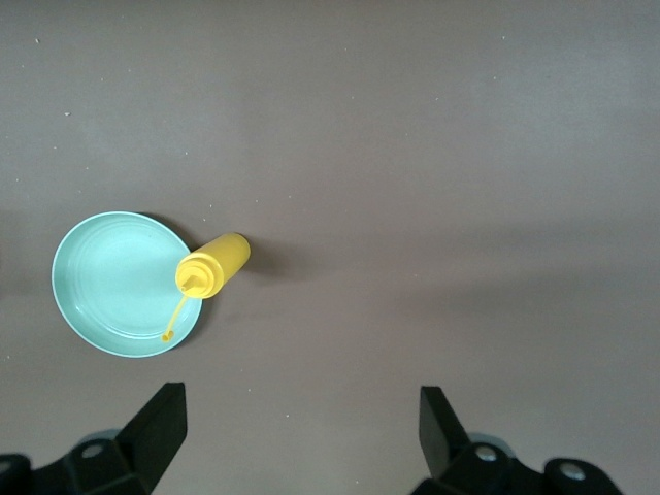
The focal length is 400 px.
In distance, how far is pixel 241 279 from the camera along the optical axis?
538 millimetres

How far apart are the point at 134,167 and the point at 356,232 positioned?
298 millimetres

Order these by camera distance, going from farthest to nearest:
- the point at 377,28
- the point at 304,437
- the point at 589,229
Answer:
the point at 304,437
the point at 589,229
the point at 377,28

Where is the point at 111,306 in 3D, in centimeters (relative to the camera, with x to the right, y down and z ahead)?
(-30.3, 7.9, 54.4)

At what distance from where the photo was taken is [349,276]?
1.747 ft

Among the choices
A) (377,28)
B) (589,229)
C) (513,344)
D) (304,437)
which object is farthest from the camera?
(304,437)

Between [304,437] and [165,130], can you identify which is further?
[304,437]

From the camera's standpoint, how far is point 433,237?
1.709 feet

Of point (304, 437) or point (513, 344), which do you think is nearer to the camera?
point (513, 344)

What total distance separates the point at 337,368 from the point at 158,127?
39.9cm

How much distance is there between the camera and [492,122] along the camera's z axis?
1.613 feet

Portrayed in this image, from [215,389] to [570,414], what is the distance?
1.689 ft

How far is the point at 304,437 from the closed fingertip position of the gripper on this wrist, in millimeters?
477

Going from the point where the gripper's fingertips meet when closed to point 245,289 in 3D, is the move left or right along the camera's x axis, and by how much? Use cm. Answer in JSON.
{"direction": "left", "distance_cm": 10.7}

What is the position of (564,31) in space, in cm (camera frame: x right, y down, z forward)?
(27.6, -26.0, 47.0)

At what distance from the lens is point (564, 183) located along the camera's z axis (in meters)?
0.51

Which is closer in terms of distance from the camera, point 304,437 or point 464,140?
point 464,140

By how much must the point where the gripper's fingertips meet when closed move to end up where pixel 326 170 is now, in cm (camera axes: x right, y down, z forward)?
(0.3, -15.9, 34.2)

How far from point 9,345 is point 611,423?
0.87m

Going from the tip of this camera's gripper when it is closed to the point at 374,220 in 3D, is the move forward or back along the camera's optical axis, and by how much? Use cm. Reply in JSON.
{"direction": "forward", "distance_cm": 35.3}

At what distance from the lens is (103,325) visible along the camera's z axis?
1.789 feet

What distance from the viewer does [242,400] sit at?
57.6cm

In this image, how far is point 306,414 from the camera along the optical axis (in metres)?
0.58

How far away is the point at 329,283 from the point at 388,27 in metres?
0.32

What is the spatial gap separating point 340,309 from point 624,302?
385mm

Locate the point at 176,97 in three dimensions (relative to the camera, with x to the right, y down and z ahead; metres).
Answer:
(-0.193, -0.189, 0.492)

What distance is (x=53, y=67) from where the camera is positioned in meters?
0.49
